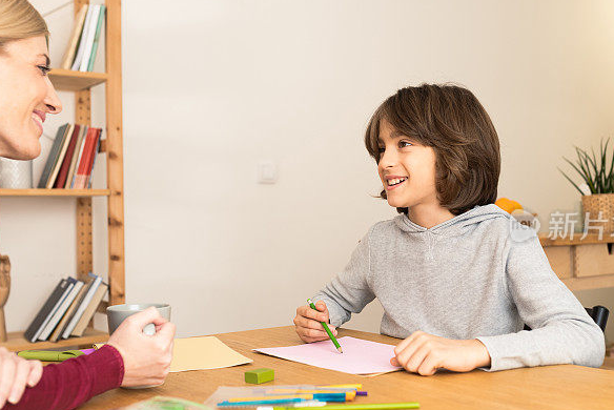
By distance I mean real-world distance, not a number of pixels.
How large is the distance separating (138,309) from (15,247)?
1622mm

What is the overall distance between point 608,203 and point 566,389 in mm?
2159

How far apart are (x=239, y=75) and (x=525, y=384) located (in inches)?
92.6

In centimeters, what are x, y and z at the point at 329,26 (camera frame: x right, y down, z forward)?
(11, -83, 336)

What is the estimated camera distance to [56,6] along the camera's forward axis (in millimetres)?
2599

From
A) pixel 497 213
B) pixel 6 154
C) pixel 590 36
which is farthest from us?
pixel 590 36

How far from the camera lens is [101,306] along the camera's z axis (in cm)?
246

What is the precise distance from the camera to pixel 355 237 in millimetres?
3397

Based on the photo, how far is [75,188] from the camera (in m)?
2.35

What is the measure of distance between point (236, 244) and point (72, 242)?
0.69 metres

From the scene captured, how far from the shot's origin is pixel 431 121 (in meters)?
1.57

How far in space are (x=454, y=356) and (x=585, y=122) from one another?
3.88m

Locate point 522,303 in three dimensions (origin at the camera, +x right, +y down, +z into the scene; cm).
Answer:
(40, 18, 131)

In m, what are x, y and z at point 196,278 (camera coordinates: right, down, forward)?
(-0.45, 0.30, 2.91)

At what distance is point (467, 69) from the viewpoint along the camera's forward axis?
3870mm

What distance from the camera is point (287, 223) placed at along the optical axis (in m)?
3.18

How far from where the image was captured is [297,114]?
10.6 feet

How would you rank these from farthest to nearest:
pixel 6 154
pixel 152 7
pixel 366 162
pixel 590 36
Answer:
pixel 590 36, pixel 366 162, pixel 152 7, pixel 6 154

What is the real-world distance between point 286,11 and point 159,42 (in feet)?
2.17

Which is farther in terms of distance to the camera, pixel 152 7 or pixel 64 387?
pixel 152 7

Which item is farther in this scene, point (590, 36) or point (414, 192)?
point (590, 36)

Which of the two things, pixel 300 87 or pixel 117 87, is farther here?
pixel 300 87

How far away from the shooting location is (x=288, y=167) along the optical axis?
126 inches
